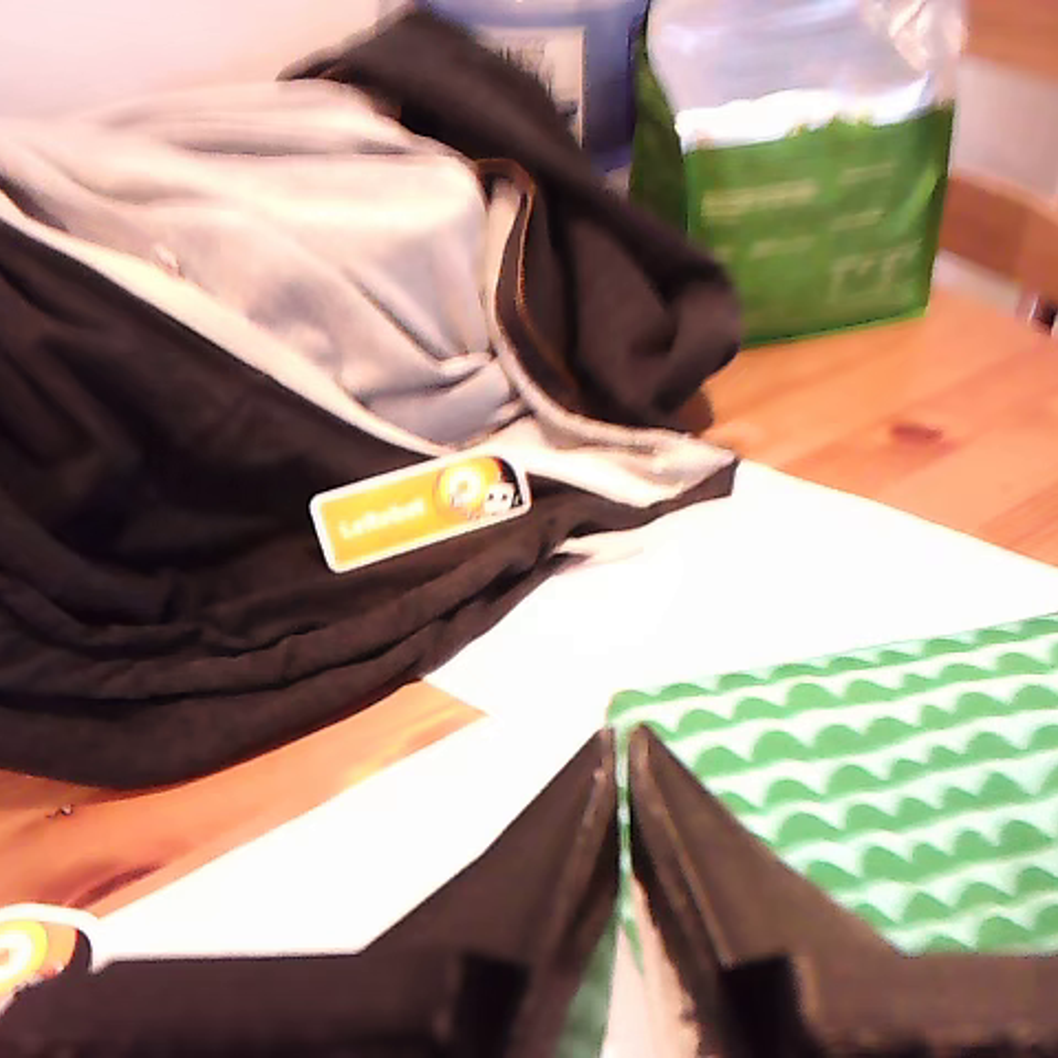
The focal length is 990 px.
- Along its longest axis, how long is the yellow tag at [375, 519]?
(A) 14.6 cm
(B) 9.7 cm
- (B)
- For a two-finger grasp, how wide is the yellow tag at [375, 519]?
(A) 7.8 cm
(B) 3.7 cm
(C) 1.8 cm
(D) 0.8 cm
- (B)
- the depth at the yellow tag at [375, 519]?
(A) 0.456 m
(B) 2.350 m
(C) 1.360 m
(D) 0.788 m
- (A)
